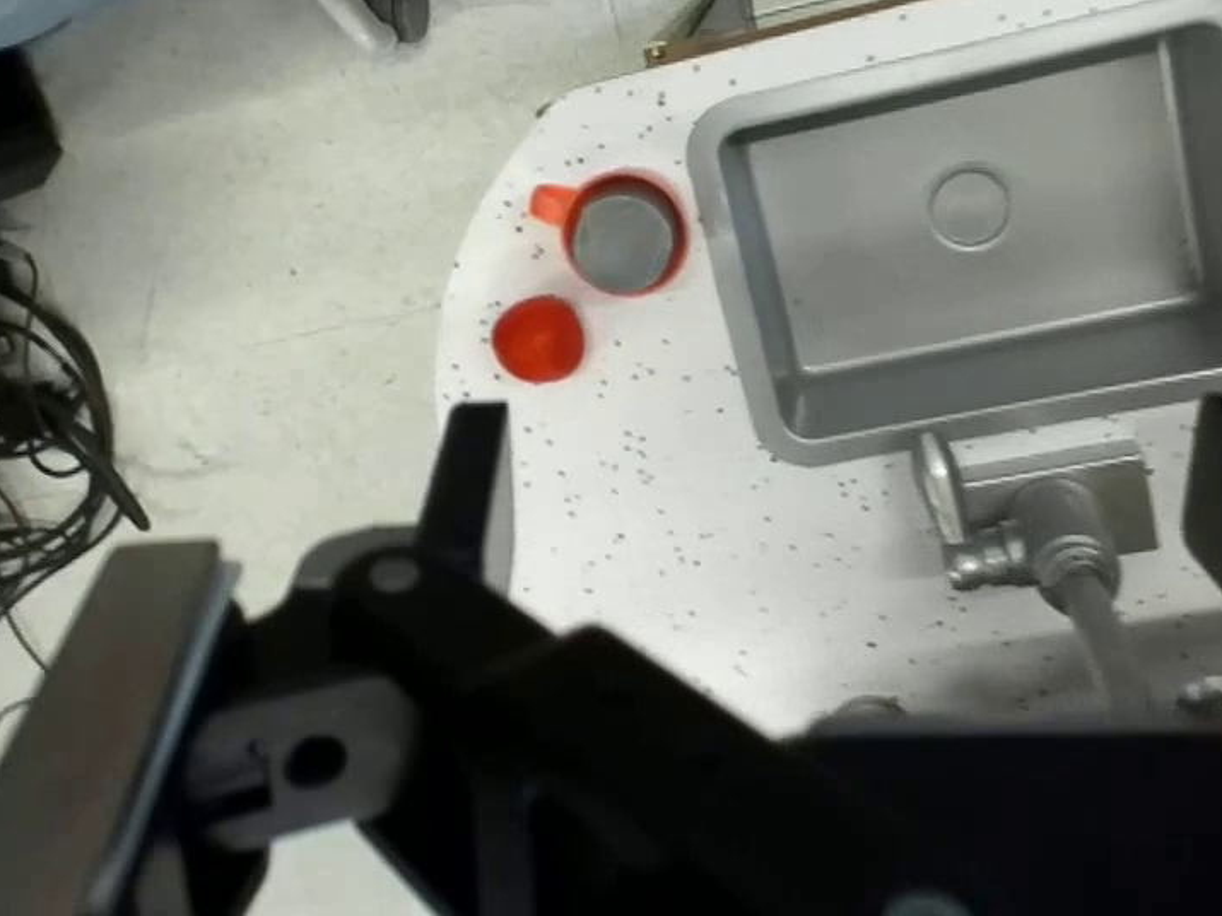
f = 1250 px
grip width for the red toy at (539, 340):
4.3 centimetres
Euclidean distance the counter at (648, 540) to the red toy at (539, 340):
13.1 centimetres
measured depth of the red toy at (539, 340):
59.3 centimetres
